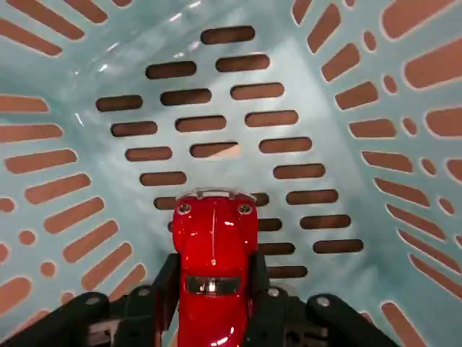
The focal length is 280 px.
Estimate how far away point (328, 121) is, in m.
0.195
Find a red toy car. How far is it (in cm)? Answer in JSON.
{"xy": [213, 259], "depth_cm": 12.8}
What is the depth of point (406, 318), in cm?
18.6
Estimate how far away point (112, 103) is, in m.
0.210
